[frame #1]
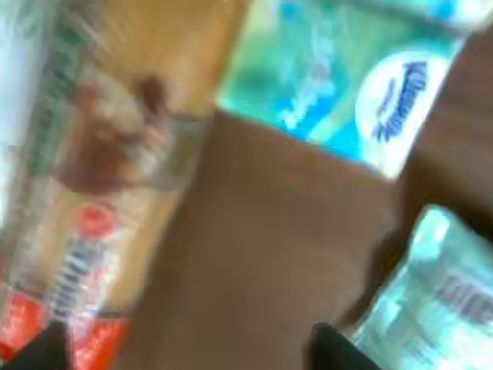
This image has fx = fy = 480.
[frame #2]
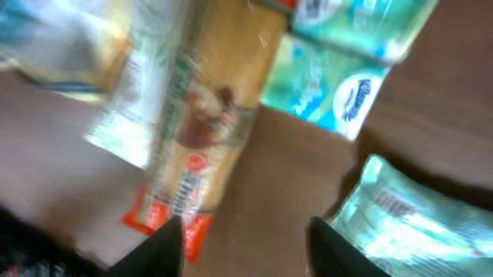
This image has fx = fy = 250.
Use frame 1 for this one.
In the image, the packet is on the right.
